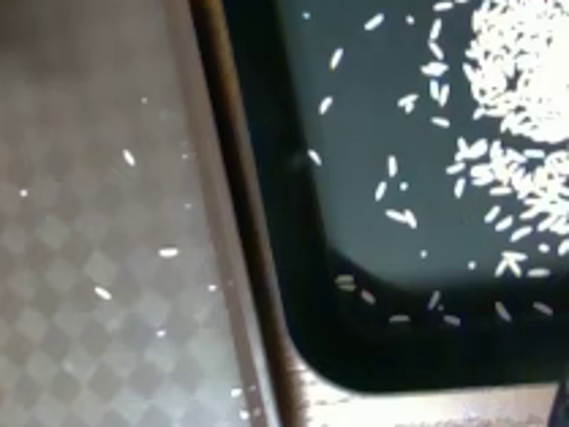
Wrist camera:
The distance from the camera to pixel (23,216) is 349 mm.
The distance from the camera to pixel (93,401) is 352 mm.
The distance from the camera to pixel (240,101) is 309 mm.
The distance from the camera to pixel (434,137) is 313 mm.
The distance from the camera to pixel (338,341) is 325 mm.
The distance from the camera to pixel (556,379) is 295 mm.
